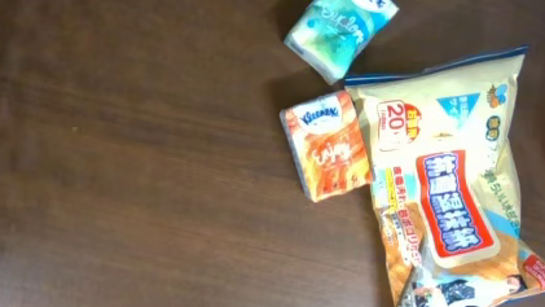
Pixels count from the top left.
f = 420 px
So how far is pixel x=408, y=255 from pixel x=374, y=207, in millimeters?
They're about 46 millimeters apart.
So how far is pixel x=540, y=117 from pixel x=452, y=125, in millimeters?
They're about 108 millimeters apart.
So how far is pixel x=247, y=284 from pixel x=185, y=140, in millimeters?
They're about 129 millimeters apart.
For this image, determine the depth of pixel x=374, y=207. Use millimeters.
About 344 millimeters.
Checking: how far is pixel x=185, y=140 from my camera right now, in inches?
13.2 inches from the camera.
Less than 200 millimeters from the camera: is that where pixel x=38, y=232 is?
No
